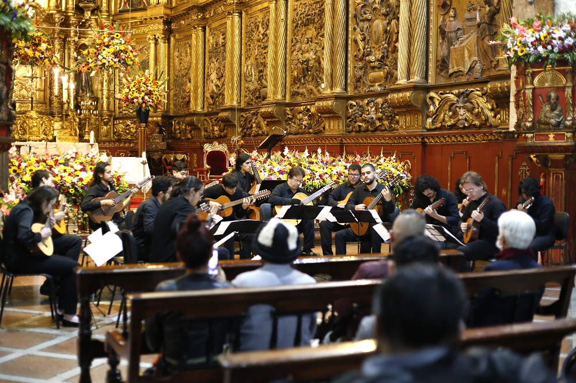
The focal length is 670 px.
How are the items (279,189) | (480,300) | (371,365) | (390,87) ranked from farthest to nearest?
(390,87), (279,189), (480,300), (371,365)

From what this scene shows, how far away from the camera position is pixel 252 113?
1803 cm

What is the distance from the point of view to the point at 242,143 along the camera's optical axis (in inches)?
697

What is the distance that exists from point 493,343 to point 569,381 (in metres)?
0.66

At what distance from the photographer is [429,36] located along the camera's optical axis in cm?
1248

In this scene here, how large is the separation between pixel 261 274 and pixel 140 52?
19.9m

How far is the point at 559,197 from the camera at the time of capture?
834cm

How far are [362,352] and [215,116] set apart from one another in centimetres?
1781

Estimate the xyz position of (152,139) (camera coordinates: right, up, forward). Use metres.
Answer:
(-4.29, 1.65, 21.06)

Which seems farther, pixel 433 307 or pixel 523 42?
pixel 523 42

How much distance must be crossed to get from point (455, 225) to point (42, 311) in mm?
4671

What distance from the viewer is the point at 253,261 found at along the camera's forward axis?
468cm

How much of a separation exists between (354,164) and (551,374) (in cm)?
767

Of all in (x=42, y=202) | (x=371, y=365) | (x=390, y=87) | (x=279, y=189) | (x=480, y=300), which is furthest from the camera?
(x=390, y=87)

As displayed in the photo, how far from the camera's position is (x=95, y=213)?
8.06 meters

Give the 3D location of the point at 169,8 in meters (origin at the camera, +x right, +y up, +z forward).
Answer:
(-3.90, 6.00, 21.86)

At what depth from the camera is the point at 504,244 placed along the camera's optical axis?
431 centimetres

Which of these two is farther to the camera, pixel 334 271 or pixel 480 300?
pixel 334 271

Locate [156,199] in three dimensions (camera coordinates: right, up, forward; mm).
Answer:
(-1385, -82, 7016)

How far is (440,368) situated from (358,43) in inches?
513

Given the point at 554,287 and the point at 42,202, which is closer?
the point at 42,202

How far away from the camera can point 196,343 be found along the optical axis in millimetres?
3465

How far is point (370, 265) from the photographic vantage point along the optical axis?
406 centimetres
